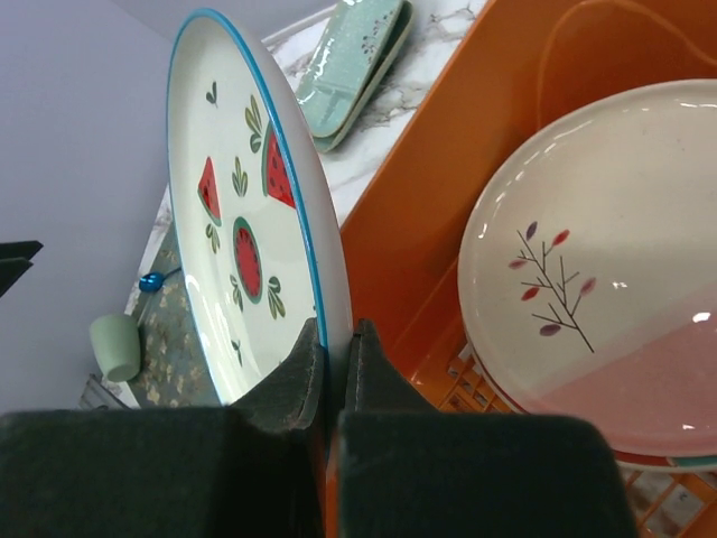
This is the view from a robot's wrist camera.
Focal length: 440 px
depth of the surface at [241, 336]
Answer in meters. Tell me briefly.
0.247 metres, roughly.
depth of the surface at [300, 387]
Answer in meters. Tell me briefly.
0.088 metres, roughly.
depth of the surface at [695, 399]
Answer in meters. Tell me briefly.
0.210 metres, roughly.
